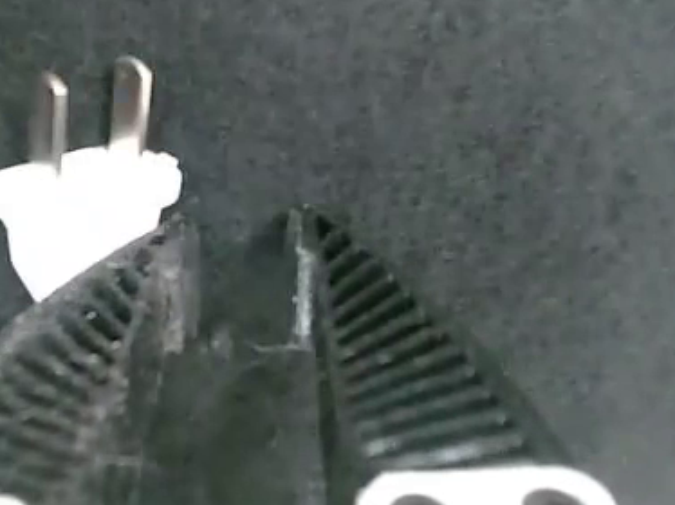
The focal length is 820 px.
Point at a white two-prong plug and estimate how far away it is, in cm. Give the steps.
Pixel: (73, 208)
Edge pixels: (44, 74), (115, 250)
Span in pixels = √((115 − 44)² + (250 − 74)²) = 190 px
Actual span ≈ 2.8 cm
Distance from the camera = focal length × actual span ÷ span in pixels = 820 × 2.8 ÷ 190 = 12.1 cm
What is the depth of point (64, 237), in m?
0.118
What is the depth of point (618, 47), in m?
0.125
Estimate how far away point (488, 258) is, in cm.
13.2
